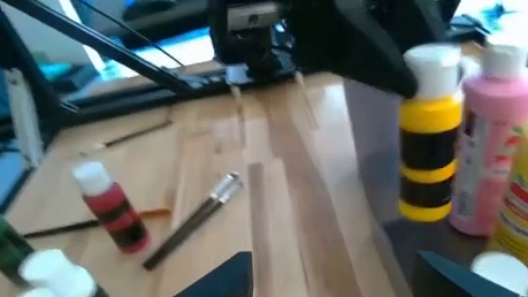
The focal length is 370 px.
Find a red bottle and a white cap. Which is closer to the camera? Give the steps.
Red bottle: at (105, 198), depth ≈ 33.5 cm
White cap: at (431, 60), depth ≈ 17.6 cm
Depths: 17.6 < 33.5
Answer: white cap
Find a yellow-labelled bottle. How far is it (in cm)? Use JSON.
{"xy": [429, 114], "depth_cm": 19.0}
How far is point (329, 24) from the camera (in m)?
0.197
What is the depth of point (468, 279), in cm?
8.3
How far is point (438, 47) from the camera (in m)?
0.188
